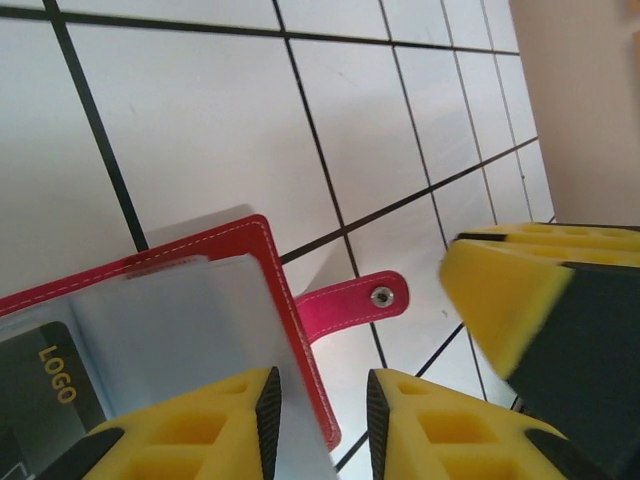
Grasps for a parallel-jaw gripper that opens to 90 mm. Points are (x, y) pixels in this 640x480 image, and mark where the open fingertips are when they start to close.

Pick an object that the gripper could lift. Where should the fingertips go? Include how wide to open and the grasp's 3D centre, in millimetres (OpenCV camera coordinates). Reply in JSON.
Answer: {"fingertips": [[331, 232], [362, 366]], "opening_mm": 66, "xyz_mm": [14, 27, 186]}

